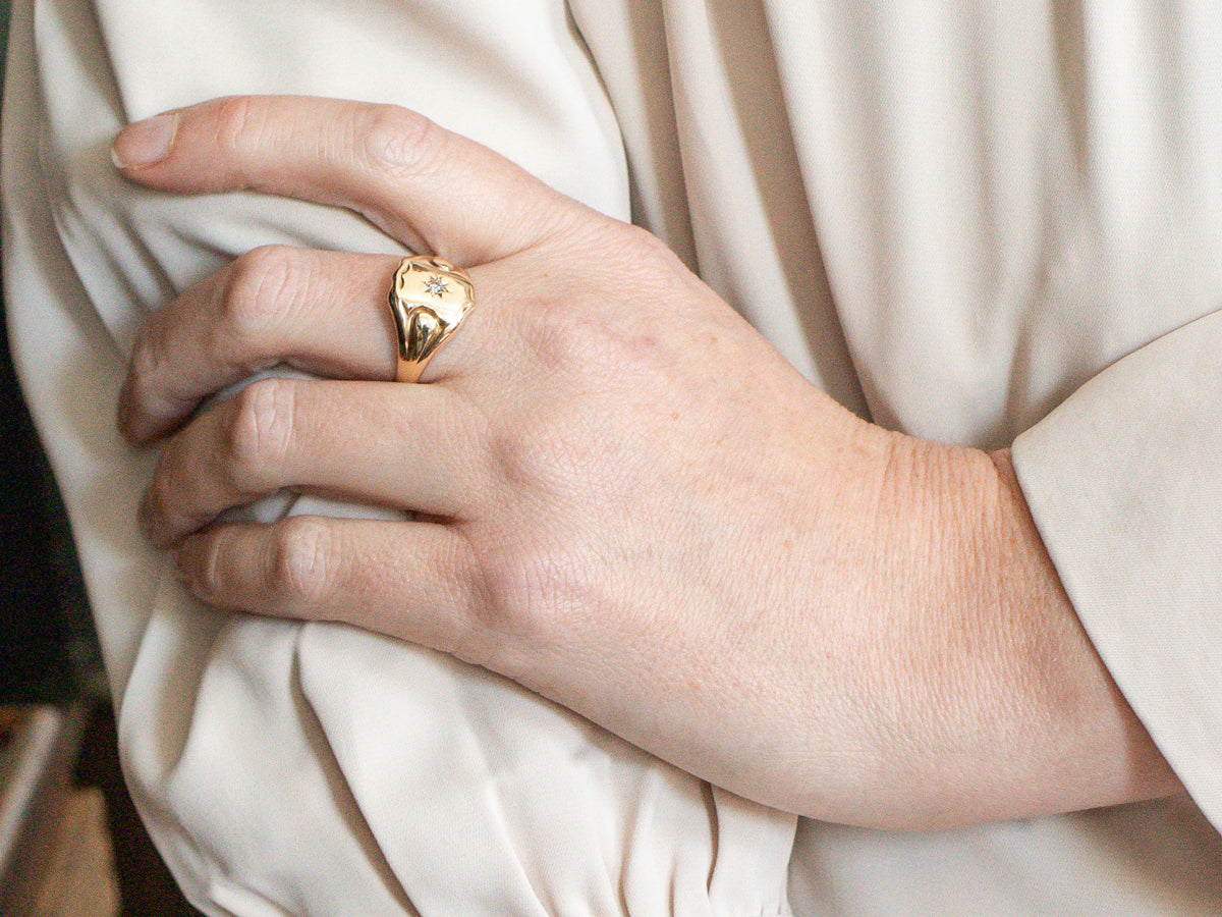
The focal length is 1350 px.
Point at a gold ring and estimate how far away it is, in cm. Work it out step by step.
Location: (427, 310)
Endpoints: (405, 381), (441, 258)
Size in the image = √((441 − 405)² + (381 − 258)²) = 128 px
Real size ≈ 2.0 cm
Depth = focal length × real size ÷ size in the image = 1350 × 2.0 ÷ 128 = 21.1 cm
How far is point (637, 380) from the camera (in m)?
0.218
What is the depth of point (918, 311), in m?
0.228
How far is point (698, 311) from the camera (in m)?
0.229
